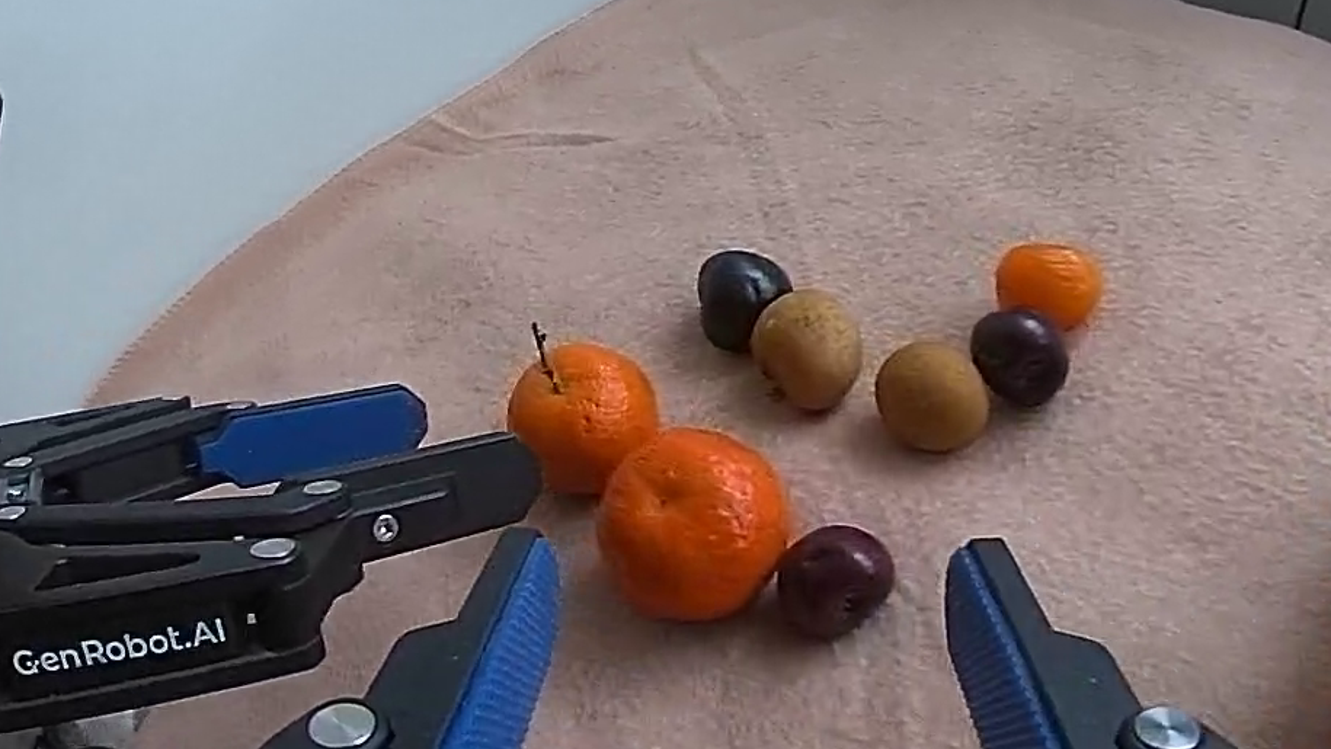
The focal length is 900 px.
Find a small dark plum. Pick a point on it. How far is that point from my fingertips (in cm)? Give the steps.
Where the fingertips would meet: at (750, 573), depth ~ 12.9 cm
Small dark plum: at (1016, 343), depth ~ 20.3 cm
Ahead = object depth - fingertip depth = 20.3 - 12.9 = 7.4 cm
Right of the fingertips ~ 6.3 cm
Down from the fingertips ~ -3.3 cm
Total distance = sqrt(ahead**2 + right**2 + down**2) = sqrt(7.4**2 + 6.3**2 + (-3.3)**2) = 10.3 cm
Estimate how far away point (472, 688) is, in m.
0.09
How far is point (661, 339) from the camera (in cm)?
25.3
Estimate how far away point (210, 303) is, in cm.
31.1
